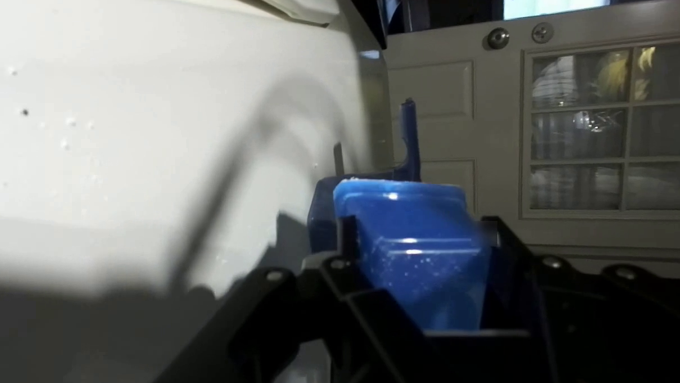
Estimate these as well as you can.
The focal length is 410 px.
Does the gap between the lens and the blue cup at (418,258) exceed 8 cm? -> Yes
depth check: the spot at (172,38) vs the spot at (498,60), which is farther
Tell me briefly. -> I think the spot at (498,60).
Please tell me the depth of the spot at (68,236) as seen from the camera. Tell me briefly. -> The depth is 11.7 cm.
